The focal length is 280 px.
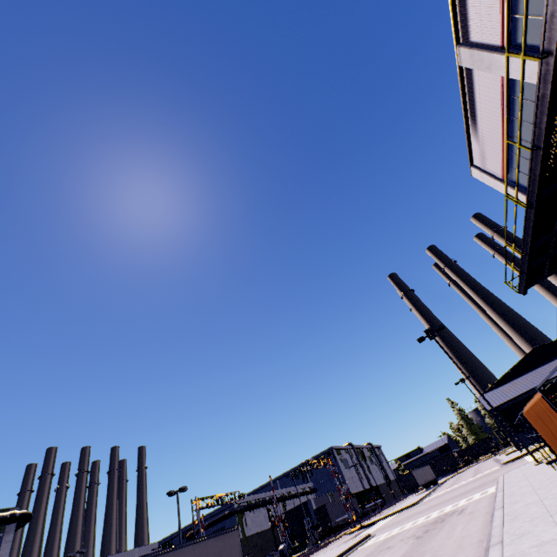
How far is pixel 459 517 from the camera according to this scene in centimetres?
1419

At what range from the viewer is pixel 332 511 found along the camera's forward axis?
153 feet

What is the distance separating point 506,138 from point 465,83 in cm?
750

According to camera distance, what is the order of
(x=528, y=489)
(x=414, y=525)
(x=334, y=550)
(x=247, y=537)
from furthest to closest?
1. (x=247, y=537)
2. (x=334, y=550)
3. (x=414, y=525)
4. (x=528, y=489)

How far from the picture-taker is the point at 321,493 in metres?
72.5

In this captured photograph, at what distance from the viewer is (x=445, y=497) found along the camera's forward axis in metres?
27.7

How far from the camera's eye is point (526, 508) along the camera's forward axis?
28.4 feet

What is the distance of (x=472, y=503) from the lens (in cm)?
1666

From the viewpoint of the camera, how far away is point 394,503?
56.7 metres

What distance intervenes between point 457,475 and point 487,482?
54276 mm

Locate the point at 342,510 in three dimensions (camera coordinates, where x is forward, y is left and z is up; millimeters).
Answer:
(48844, -11219, -40678)

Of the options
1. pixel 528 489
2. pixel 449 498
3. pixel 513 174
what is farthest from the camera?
pixel 449 498

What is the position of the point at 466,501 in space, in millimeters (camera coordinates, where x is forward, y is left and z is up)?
(18281, -12368, -14654)

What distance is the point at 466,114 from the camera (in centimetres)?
1569

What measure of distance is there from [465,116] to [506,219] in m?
7.07

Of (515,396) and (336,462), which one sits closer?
(515,396)

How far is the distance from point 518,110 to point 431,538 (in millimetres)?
19916

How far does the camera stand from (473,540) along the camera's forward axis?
923cm

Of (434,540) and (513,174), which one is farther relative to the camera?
(513,174)

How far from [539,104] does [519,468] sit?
23923 millimetres

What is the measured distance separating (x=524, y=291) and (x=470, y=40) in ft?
44.7

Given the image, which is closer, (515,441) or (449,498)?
(449,498)

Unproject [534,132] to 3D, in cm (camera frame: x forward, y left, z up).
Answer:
(845, -778, 442)
